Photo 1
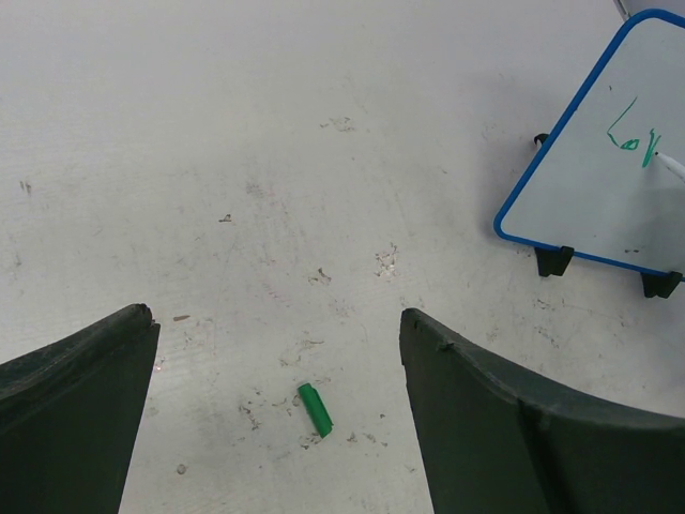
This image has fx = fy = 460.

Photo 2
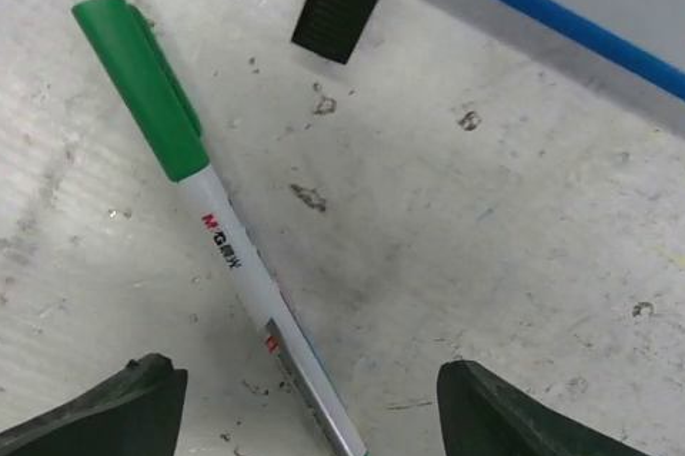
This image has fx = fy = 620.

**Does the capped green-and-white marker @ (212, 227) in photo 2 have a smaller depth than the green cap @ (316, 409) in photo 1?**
yes

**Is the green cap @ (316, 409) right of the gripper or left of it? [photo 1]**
right

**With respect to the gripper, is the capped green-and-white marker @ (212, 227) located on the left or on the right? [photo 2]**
left

